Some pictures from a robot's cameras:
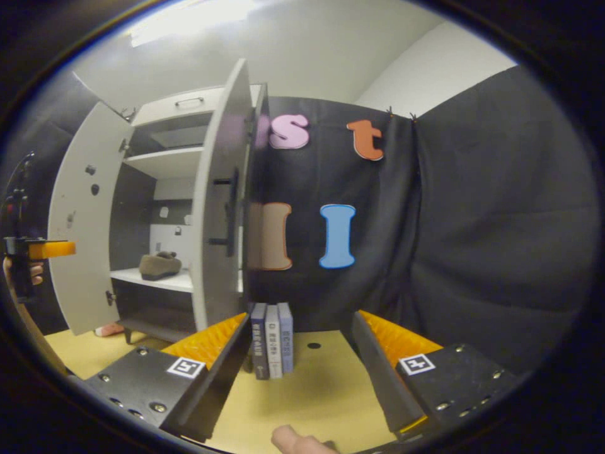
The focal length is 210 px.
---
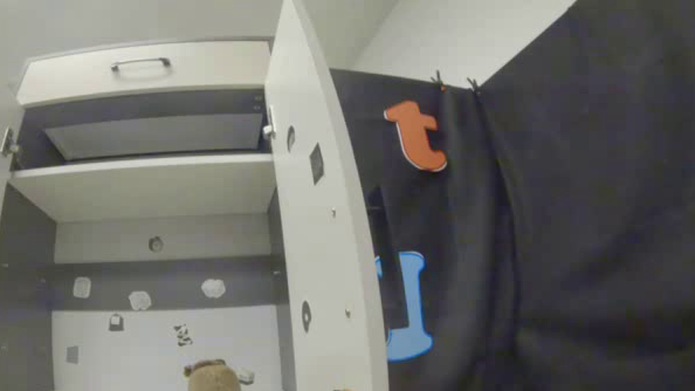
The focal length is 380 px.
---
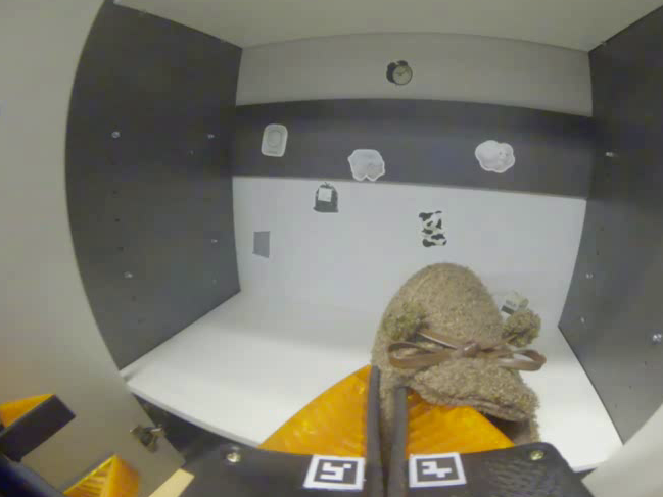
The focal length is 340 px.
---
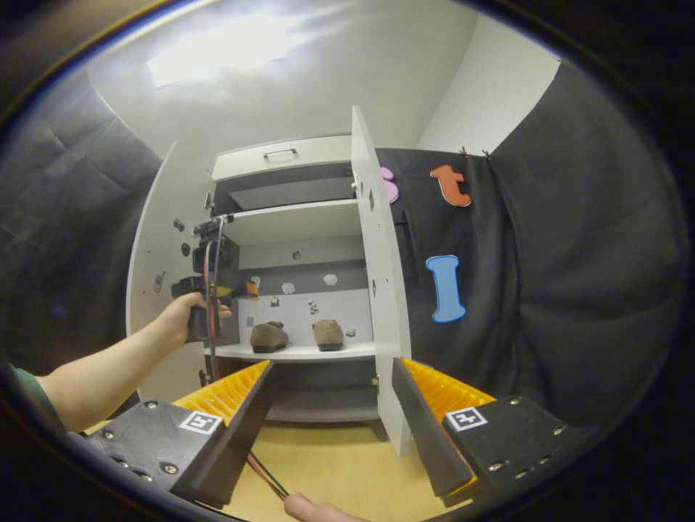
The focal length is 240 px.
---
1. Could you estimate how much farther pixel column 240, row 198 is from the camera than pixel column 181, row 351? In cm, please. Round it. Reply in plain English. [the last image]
43 cm.
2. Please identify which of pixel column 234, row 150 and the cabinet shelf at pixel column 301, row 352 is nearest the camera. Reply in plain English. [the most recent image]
The cabinet shelf at pixel column 301, row 352, by the look of it.
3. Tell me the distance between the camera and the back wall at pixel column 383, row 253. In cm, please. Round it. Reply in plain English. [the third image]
Maybe 44 cm.
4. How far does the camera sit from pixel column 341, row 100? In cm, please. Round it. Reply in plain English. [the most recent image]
Around 158 cm.
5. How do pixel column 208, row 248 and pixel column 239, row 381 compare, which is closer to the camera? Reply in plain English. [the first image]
That's pixel column 208, row 248.
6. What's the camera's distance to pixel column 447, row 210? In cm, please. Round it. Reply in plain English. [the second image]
Approximately 110 cm.
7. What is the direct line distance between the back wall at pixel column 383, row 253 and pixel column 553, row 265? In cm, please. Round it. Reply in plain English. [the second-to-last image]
approx 24 cm
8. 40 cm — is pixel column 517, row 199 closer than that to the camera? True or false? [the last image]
false
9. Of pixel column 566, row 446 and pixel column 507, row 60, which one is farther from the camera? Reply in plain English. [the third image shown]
Pixel column 507, row 60 is further.
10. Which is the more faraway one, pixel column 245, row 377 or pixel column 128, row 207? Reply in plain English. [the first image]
Pixel column 128, row 207 is the farther one.
